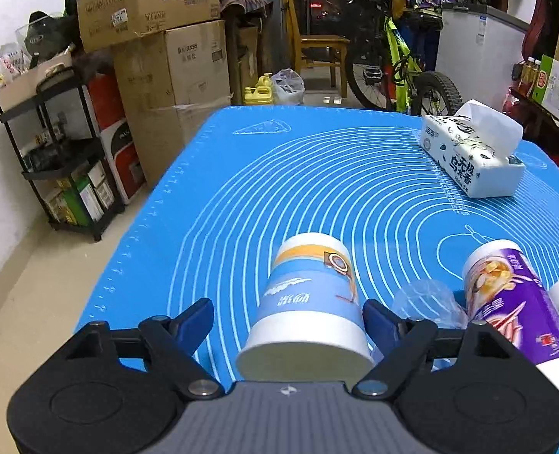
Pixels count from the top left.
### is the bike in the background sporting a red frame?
no, it's yellow-green

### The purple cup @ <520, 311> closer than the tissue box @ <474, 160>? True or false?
true

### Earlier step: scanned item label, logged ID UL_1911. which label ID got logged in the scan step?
UL_1911

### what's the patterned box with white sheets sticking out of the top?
It's a tissue box.

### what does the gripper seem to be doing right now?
It seems to be reaching for or handling the bottle lying between its fingers.

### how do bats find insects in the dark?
Most insect-eating bats use echolocation, making calls and listening for the echoes.

